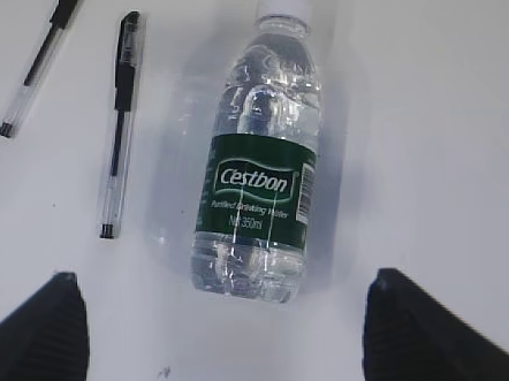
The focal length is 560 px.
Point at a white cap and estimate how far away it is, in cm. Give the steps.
Pixel: (279, 1)
Endpoints: (259, 2), (311, 9)
Apparent size = √((311 - 259)² + (9 - 2)²) = 52 px
Actual size ≈ 3.1 cm
Depth = focal length · actual size / apparent size = 560 · 3.1 / 52 = 33.4 cm
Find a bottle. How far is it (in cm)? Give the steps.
Pixel: (259, 176)
Endpoints: (213, 138), (316, 149)
Apparent size = √((316 - 213)² + (149 - 138)²) = 104 px
Actual size ≈ 5.6 cm
Depth = focal length · actual size / apparent size = 560 · 5.6 / 104 = 30.2 cm
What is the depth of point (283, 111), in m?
0.30
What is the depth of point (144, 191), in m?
0.35
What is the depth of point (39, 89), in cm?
37.9
